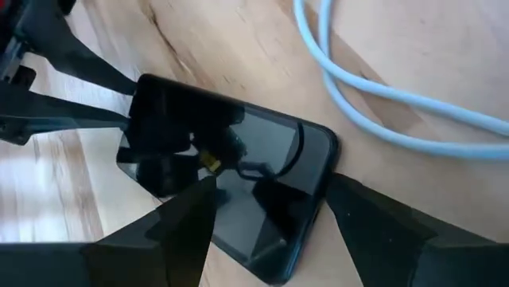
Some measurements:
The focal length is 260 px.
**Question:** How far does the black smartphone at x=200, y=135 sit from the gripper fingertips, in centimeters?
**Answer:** 5.4 cm

